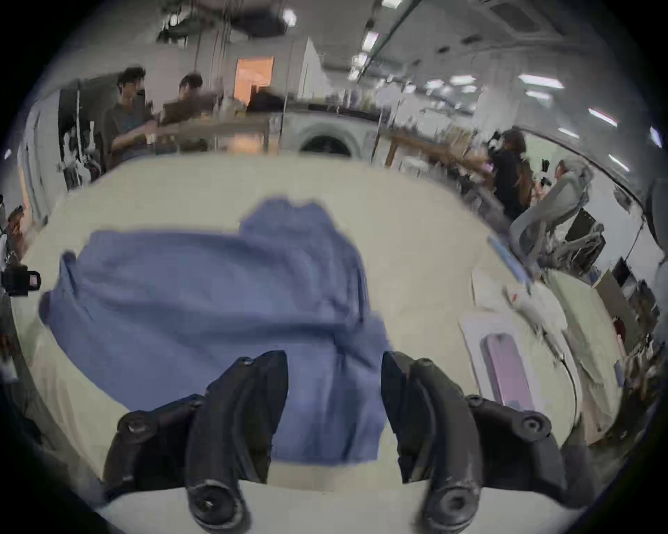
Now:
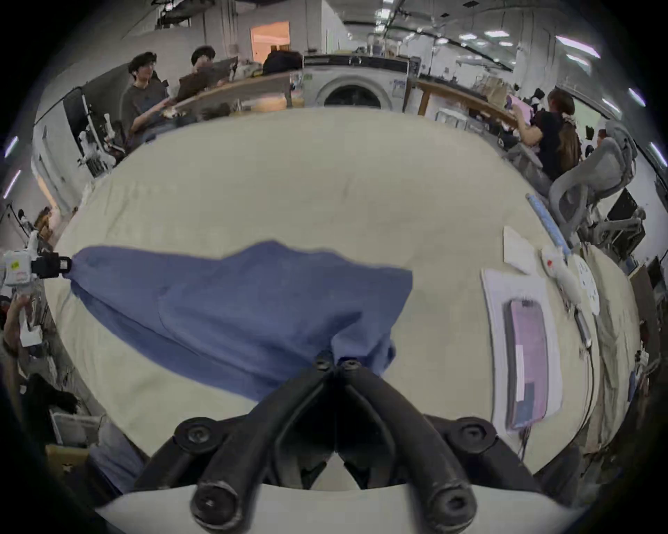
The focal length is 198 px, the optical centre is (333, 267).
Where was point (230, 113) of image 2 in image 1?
[207, 149]
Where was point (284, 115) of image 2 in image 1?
[259, 160]
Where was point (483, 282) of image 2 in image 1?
[459, 324]
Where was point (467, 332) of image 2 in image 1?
[452, 370]
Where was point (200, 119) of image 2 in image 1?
[178, 150]
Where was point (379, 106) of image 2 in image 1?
[349, 155]
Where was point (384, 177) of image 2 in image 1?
[362, 230]
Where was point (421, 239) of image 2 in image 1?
[401, 290]
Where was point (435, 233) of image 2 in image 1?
[413, 284]
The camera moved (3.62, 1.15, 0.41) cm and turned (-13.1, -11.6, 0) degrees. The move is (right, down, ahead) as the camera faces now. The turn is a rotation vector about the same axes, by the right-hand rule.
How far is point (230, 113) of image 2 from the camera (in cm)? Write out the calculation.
In image 1: (207, 149)
Lens distortion: too large to triangulate
Depth by eye ~ 120.6 cm
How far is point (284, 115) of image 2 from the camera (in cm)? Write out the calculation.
In image 1: (259, 160)
Lens distortion: too large to triangulate
Depth by eye ~ 60.9 cm
